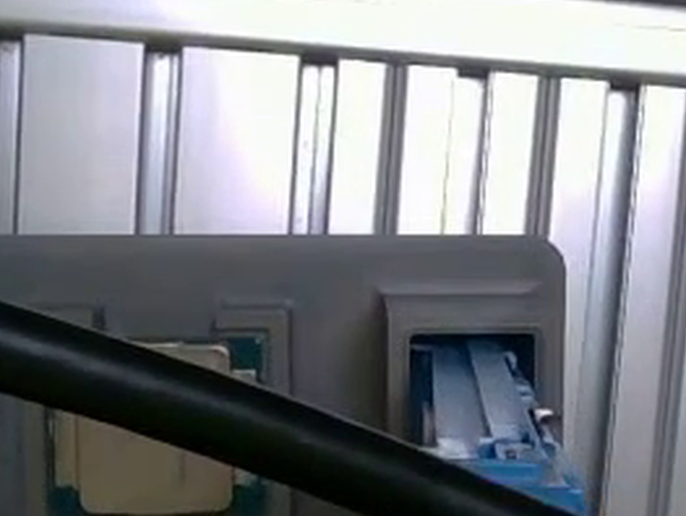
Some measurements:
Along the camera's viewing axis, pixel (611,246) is 0.268 meters out.
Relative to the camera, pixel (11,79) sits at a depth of 0.267 meters.
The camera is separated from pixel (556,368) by 0.251 meters.
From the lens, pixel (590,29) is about 0.264 meters away.
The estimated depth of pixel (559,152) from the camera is 0.266 meters.
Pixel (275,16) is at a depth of 0.263 meters.
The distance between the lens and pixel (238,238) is 0.261 meters.
